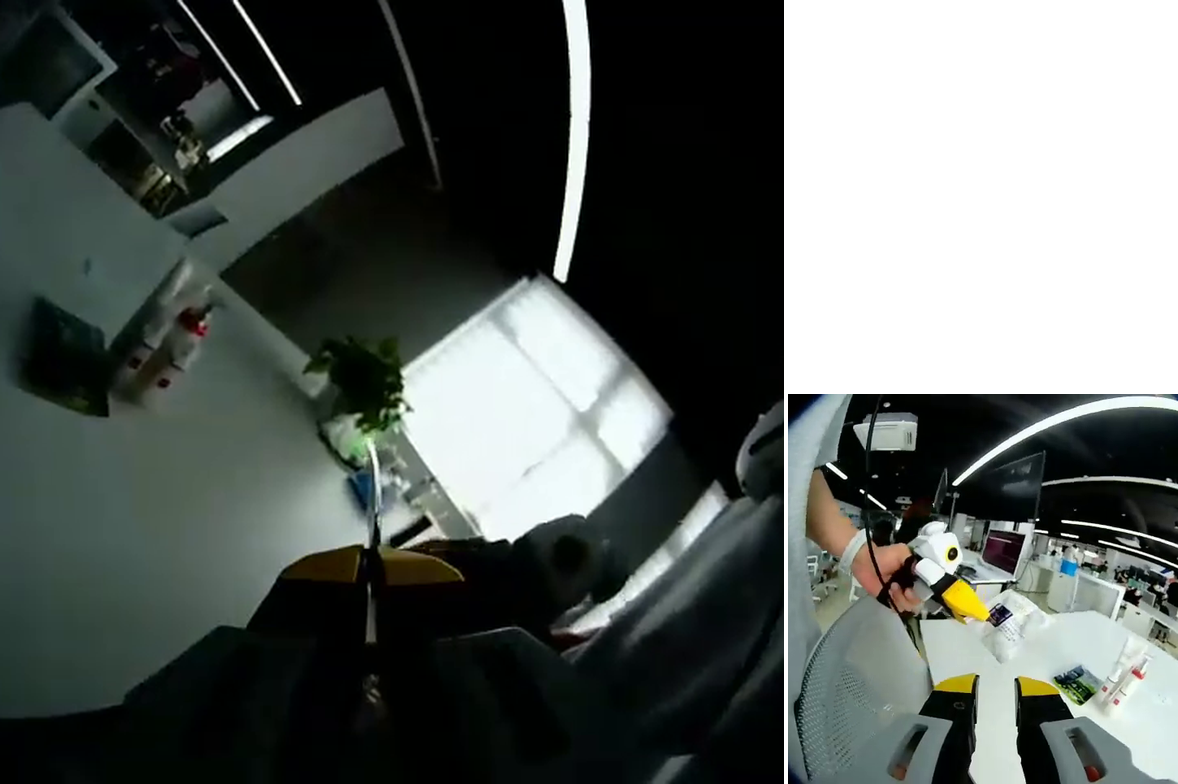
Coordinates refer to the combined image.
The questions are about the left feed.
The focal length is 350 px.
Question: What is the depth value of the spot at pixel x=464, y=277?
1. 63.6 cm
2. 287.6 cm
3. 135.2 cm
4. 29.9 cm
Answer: 2. 287.6 cm

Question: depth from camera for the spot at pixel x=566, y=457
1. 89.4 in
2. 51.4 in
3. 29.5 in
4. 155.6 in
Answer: 1. 89.4 in

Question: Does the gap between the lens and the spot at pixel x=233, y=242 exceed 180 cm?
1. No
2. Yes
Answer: 2. Yes

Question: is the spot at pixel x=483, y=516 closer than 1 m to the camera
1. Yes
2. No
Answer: 2. No

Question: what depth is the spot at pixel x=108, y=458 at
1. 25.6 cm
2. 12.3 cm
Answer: 1. 25.6 cm

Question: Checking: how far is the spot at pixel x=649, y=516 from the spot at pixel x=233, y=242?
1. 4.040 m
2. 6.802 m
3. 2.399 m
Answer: 1. 4.040 m

